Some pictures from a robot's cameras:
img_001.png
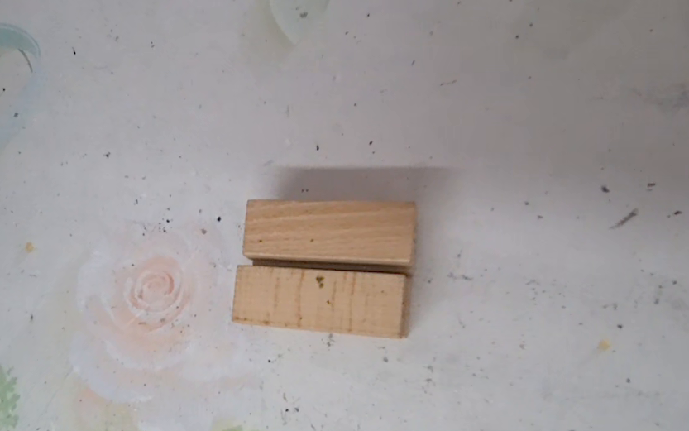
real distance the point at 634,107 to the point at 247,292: 18.0 cm.
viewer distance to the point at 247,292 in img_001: 24.4 cm.
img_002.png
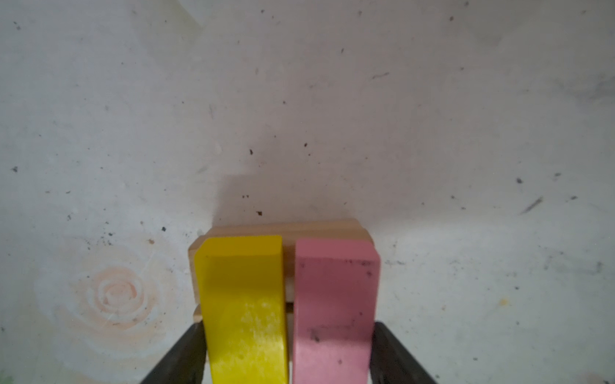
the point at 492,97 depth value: 11.6 cm.
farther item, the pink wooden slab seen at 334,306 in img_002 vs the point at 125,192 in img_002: The point at 125,192 in img_002.
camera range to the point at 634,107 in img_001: 26.5 cm.
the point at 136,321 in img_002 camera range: 13.5 cm.
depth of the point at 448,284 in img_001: 25.9 cm.
